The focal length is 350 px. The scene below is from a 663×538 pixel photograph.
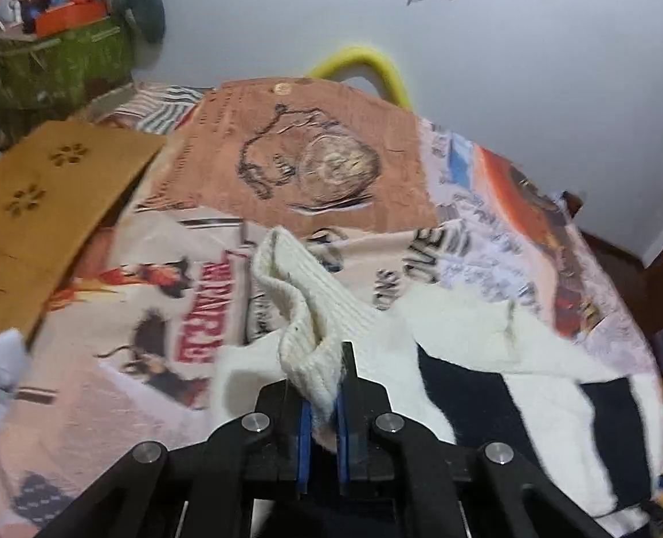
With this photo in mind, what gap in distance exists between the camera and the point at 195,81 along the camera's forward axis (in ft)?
4.243

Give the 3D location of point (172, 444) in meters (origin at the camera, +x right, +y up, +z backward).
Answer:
(-0.112, -0.126, -0.209)

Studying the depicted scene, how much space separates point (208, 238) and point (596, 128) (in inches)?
68.23

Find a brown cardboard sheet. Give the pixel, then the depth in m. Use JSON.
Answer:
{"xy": [34, 216], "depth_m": 0.379}

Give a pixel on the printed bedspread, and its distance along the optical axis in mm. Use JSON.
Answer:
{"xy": [184, 309], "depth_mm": 305}

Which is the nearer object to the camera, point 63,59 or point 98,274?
point 98,274

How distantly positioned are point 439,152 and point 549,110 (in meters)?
1.075

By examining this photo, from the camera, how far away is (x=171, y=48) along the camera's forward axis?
1173mm

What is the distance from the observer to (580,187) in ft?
4.799

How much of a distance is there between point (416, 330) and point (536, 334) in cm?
13.9

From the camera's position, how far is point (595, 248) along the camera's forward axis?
1711 mm

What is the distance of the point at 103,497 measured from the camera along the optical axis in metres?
0.047

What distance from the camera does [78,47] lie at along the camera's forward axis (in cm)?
79.3

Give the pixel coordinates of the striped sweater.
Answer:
(521, 388)

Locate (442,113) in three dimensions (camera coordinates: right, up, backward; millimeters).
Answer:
(468, 651, -1322)

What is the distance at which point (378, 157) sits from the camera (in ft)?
1.787

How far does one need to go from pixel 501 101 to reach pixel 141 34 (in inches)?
60.24

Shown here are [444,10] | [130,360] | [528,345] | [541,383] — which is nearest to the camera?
[130,360]

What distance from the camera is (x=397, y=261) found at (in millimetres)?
397

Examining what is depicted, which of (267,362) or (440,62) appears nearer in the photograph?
(267,362)

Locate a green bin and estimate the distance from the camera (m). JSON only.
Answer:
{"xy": [57, 63], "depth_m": 0.780}
